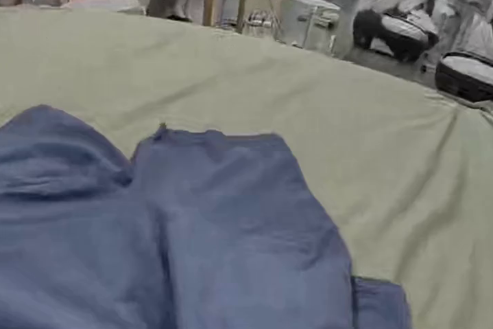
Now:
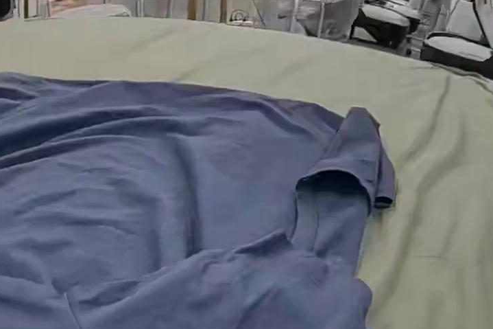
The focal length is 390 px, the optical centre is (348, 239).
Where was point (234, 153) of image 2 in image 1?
[223, 200]
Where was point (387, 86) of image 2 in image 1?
[391, 120]
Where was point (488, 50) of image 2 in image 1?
out of view
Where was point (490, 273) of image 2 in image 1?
out of view
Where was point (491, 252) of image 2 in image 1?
out of view
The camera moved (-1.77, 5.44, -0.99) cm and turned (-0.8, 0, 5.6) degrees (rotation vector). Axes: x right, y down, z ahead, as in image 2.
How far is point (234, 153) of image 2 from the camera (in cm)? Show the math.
Same point in image 1: (223, 200)
Lens distortion: too large to triangulate
Estimated depth ≈ 35.2 cm
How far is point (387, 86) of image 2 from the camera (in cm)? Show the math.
Same point in image 1: (391, 120)
Lens distortion: too large to triangulate
Estimated depth ≈ 67.4 cm
